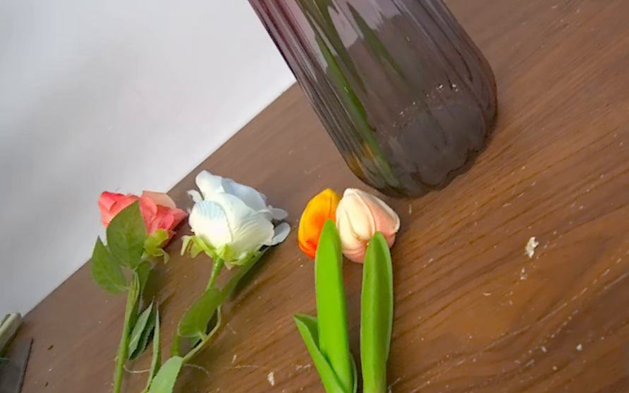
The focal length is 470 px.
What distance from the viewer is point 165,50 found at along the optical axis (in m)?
0.568

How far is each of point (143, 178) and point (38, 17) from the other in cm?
19.1

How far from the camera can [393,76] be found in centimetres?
24.7

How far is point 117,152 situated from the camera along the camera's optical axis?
631 mm

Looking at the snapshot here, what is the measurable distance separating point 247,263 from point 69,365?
27.0cm

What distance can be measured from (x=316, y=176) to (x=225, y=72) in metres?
0.242

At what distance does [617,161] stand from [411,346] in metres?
0.130

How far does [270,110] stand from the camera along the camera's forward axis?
556 mm

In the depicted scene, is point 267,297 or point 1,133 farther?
point 1,133

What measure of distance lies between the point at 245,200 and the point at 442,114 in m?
0.162

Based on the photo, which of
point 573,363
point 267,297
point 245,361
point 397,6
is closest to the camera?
point 573,363

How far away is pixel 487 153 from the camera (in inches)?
10.91

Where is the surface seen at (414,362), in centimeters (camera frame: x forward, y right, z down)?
(22.2, 5.0, 7.7)

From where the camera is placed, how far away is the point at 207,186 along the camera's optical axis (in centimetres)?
37.1

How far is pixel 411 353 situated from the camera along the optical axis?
22.7 centimetres

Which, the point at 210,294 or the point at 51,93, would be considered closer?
the point at 210,294

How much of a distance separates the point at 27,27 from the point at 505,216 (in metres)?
0.533

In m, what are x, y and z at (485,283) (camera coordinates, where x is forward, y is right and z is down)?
(0.222, 0.085, 0.040)

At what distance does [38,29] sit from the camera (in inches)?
21.86

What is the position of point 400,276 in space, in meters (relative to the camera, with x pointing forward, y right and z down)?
(0.264, 0.051, 0.044)

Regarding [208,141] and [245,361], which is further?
[208,141]

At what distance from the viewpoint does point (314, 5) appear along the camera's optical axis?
0.234 metres

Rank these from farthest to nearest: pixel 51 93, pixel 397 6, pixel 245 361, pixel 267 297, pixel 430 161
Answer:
1. pixel 51 93
2. pixel 267 297
3. pixel 245 361
4. pixel 430 161
5. pixel 397 6
